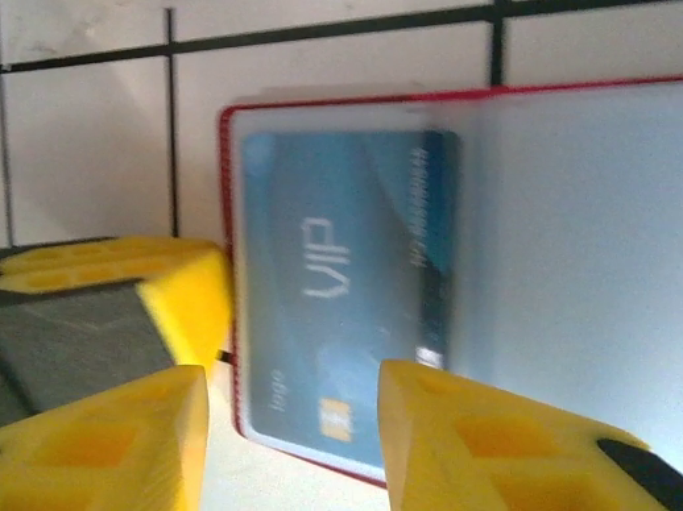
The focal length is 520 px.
How far does the blue VIP credit card lie from the point of view of this shot?
Answer: The blue VIP credit card lies at roughly 126 millimetres from the camera.
From end to end, how long is the blue VIP credit card?
Answer: The longest side of the blue VIP credit card is approximately 88 millimetres.
